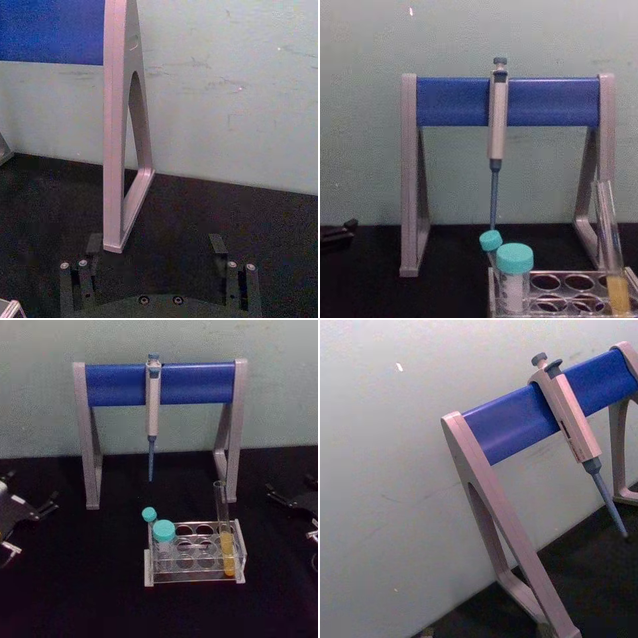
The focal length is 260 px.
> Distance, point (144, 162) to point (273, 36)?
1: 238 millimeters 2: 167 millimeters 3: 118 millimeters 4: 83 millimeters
1
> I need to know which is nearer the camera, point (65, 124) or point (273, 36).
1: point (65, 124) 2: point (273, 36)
2
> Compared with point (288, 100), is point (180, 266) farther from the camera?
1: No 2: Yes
1
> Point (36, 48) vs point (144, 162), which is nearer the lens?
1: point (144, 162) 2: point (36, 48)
2
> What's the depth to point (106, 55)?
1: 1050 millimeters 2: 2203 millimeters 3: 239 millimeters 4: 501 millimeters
3
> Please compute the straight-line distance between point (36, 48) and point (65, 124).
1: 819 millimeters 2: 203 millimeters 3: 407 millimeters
2
